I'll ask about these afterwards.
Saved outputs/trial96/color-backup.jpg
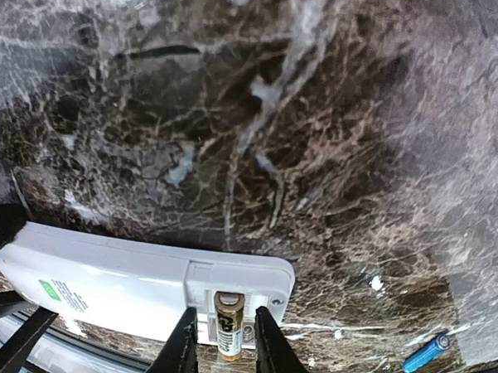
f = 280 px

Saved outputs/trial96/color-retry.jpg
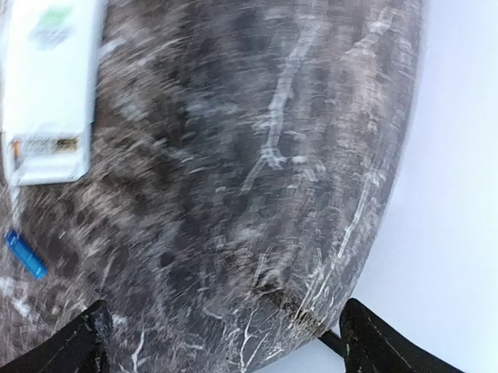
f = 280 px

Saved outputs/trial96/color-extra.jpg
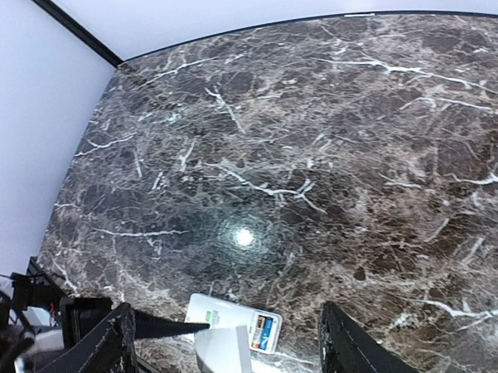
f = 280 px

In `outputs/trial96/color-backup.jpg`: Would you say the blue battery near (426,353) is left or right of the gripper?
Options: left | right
right
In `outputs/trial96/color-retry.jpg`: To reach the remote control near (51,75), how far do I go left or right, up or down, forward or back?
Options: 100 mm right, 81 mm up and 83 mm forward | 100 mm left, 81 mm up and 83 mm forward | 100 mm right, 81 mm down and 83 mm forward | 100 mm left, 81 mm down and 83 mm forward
100 mm left, 81 mm up and 83 mm forward
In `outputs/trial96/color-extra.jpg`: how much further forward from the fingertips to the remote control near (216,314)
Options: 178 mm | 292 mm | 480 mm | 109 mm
178 mm
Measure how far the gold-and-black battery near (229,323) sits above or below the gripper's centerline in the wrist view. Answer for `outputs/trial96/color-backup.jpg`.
1 mm down
